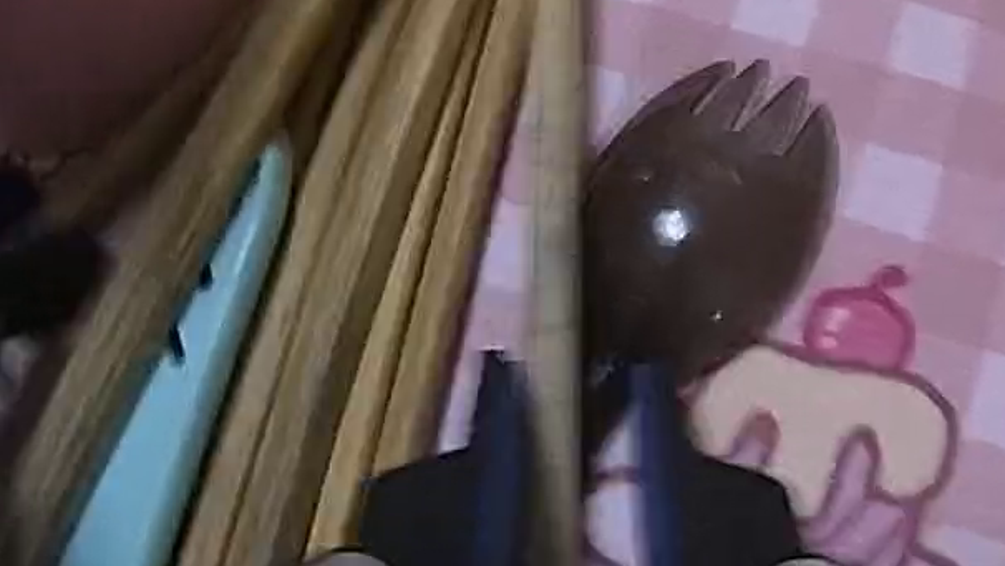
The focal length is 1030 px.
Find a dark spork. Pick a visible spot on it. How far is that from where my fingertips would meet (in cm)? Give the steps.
Where the fingertips would meet: at (588, 414), depth ≈ 12.9 cm
Dark spork: at (713, 223), depth ≈ 13.6 cm
Ahead = object depth − fingertip depth = 13.6 − 12.9 = 0.7 cm
Right of the fingertips ≈ 1.7 cm
Down from the fingertips ≈ -2.4 cm
Total distance = √(ahead² + right² + down²) = √(0.7² + 1.7² + (-2.4)²) = 3.0 cm
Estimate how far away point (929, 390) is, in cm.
12.7
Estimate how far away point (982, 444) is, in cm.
12.3
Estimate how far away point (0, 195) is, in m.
0.145
